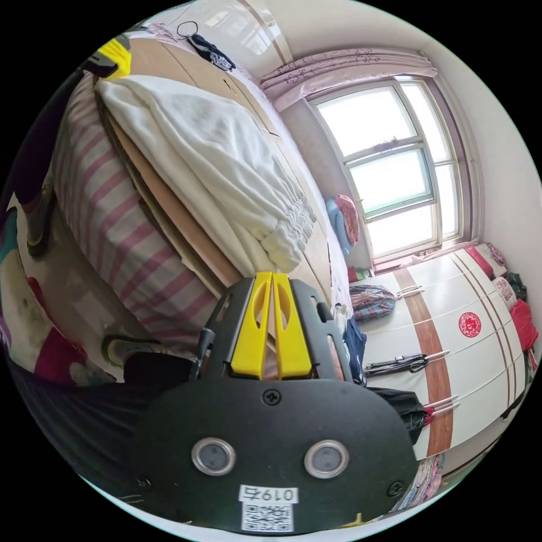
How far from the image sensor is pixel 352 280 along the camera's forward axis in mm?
2653

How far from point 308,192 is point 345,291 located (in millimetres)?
881

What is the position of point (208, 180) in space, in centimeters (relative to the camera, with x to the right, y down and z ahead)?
(-7.4, -11.3, 15.7)

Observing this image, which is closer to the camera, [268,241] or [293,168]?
[268,241]

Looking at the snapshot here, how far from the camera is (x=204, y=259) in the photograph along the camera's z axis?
0.552 ft

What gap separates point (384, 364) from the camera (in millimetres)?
1416

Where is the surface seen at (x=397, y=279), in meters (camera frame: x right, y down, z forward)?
(2.179, 0.036, 2.281)

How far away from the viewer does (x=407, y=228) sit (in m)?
2.423

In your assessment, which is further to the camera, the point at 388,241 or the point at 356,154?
the point at 388,241

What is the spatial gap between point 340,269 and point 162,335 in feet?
4.554

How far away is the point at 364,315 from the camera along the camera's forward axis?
195.6 cm

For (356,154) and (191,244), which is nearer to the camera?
(191,244)

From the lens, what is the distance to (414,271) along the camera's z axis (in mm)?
2184

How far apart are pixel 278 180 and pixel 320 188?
2.360 m

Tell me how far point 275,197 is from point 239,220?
8.6cm

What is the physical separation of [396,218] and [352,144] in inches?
61.70

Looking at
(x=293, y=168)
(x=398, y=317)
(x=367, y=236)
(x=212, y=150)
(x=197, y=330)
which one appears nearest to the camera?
(x=212, y=150)

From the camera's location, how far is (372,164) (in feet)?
6.459

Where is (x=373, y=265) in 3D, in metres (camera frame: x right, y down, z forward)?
(2.046, -0.244, 2.842)

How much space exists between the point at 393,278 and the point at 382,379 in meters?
1.761

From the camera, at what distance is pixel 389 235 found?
261.3 cm

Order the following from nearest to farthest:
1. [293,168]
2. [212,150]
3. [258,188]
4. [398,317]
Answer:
[212,150], [258,188], [293,168], [398,317]

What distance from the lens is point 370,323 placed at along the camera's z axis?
6.518 ft
